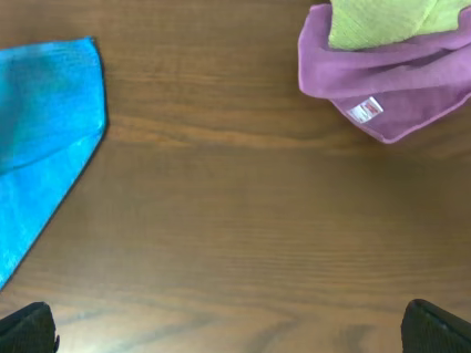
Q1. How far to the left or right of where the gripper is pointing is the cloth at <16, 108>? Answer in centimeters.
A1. left 23.8cm

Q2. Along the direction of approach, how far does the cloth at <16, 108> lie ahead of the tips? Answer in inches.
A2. around 13.3in

